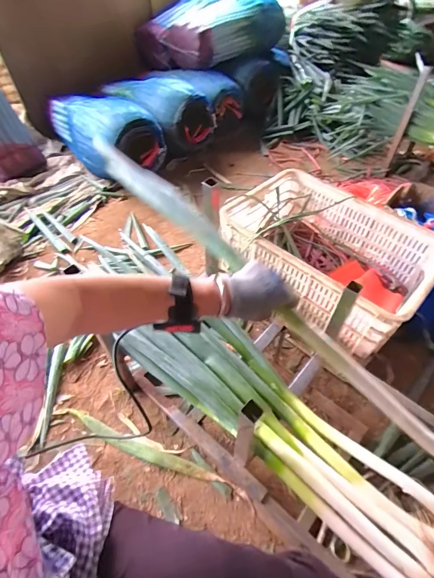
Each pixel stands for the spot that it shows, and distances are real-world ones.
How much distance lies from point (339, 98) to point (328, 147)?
0.722ft

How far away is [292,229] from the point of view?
1051mm

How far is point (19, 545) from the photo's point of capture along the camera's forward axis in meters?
0.249

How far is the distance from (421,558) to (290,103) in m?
1.787

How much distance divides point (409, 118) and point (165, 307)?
146.1cm

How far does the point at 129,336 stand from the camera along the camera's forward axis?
2.166 ft

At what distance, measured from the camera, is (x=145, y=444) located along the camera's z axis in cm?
78.7

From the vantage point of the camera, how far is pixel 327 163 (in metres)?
1.637

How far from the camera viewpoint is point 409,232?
869 millimetres

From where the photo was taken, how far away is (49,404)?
0.848 meters

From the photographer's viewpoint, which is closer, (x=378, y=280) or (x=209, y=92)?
(x=378, y=280)

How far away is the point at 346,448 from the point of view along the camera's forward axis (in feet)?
1.962

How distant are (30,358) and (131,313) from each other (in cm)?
13.9

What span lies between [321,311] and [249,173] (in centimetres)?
93.3

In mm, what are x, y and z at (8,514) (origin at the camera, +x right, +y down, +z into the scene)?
(-158, 171, 250)

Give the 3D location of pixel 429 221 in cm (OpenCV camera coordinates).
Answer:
(66.0, -20.8, 102.2)

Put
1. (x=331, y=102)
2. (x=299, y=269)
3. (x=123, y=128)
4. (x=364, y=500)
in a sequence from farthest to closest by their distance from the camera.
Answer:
1. (x=331, y=102)
2. (x=123, y=128)
3. (x=299, y=269)
4. (x=364, y=500)

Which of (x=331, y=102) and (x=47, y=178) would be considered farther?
(x=331, y=102)

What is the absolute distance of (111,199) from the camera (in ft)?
4.447

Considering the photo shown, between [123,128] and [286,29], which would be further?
[286,29]

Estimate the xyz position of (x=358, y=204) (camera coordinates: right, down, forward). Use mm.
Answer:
(394, -236, 919)

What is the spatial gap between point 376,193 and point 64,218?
1206 mm

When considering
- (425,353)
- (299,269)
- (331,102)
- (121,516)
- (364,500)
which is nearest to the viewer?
(121,516)
